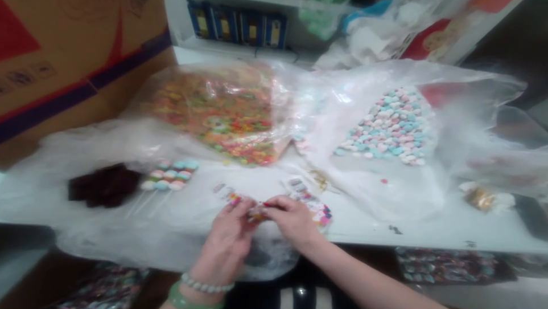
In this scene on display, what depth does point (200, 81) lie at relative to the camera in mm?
629

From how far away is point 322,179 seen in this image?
0.490 m

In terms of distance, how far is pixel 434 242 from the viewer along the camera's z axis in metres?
0.404

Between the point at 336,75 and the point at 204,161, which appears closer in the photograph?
the point at 204,161

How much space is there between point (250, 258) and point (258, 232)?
6.3 centimetres

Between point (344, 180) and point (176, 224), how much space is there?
0.418m

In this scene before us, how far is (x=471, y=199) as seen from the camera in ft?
1.595

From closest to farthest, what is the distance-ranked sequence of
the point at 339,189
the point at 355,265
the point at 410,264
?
the point at 355,265
the point at 339,189
the point at 410,264

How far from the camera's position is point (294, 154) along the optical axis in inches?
21.40

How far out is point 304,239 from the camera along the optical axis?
0.855 ft

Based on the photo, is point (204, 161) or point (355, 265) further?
point (204, 161)

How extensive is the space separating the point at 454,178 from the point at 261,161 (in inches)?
23.32

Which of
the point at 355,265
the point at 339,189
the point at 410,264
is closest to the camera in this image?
the point at 355,265

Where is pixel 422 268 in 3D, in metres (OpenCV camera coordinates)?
(0.487, 0.494, 0.543)

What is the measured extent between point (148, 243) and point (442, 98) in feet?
3.137

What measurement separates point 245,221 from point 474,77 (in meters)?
0.605

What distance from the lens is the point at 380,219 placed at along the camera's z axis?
0.427 metres

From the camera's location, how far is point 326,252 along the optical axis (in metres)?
0.252

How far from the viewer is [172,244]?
30.1 cm

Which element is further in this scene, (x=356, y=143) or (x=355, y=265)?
(x=356, y=143)

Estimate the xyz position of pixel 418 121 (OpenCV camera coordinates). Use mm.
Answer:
(502, -150, 603)

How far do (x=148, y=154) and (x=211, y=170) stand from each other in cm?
14.2

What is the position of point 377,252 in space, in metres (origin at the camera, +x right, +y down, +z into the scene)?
(0.488, 0.606, 0.798)
